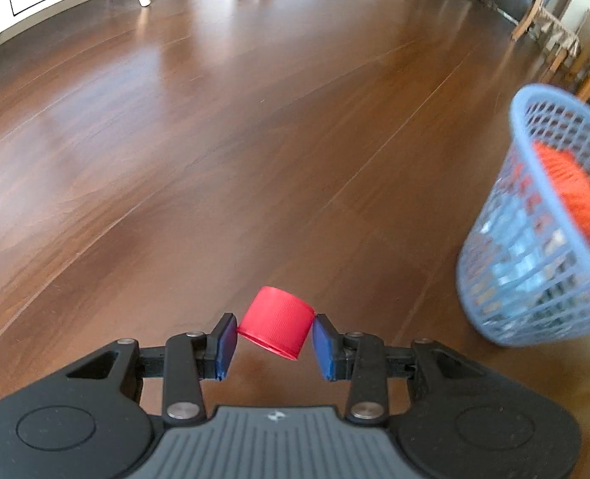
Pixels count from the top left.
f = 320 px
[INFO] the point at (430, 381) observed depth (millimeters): 70
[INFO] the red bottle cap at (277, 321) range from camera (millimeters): 132
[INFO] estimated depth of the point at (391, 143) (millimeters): 364
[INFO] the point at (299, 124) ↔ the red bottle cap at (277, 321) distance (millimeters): 277
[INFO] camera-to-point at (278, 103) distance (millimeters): 367
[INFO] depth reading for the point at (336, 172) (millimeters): 321
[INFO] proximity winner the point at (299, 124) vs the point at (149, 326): point at (149, 326)
